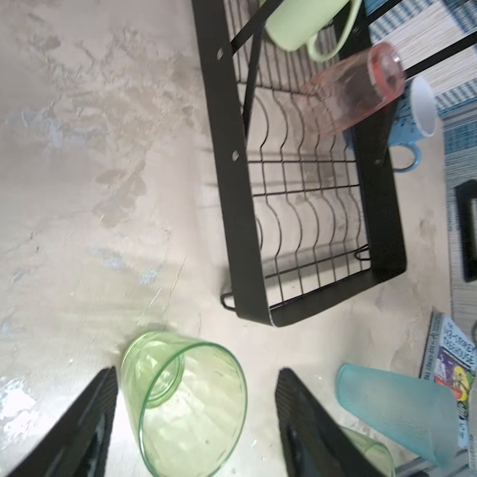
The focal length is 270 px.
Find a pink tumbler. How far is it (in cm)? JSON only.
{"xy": [363, 82], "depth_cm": 31.3}
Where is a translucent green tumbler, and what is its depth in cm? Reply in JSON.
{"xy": [183, 381], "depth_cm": 25.8}
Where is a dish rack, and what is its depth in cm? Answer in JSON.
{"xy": [308, 192], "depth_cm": 38.3}
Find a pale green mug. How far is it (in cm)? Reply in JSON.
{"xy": [295, 24], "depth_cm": 32.1}
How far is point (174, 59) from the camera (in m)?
0.302
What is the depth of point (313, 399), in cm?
7.6
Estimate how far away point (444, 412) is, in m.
0.304
